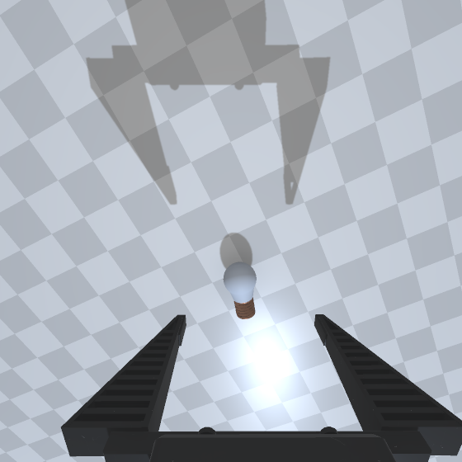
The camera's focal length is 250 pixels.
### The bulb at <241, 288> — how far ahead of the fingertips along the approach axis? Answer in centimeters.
2.7 centimeters

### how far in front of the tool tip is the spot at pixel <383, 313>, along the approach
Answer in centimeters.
5.0 centimeters

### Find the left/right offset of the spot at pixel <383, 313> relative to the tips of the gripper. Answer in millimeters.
Right: 107 millimeters

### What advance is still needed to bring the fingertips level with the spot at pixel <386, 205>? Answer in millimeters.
48 millimeters

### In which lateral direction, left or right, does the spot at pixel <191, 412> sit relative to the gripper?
Left

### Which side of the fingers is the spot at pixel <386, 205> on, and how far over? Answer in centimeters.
Right: 9.2 centimeters

